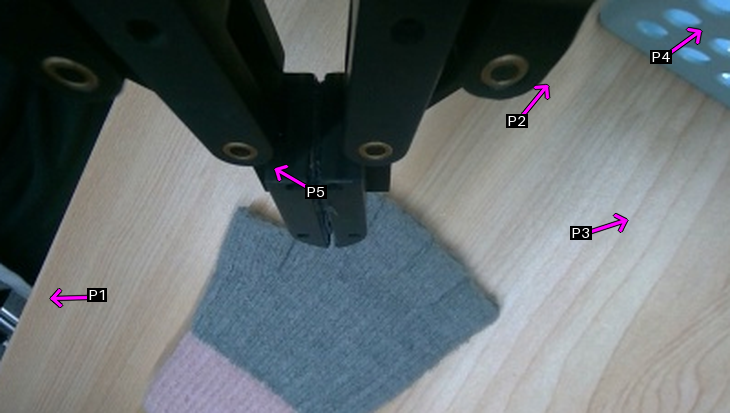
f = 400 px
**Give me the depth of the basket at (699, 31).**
Around 10.9 cm

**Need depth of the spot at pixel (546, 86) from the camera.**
Around 15.1 cm

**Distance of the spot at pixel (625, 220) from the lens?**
Around 15.8 cm

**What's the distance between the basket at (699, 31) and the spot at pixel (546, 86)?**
Around 4.8 cm

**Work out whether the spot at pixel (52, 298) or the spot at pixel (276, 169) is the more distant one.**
The spot at pixel (52, 298)

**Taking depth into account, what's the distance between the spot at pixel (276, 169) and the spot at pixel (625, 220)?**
Around 14.2 cm

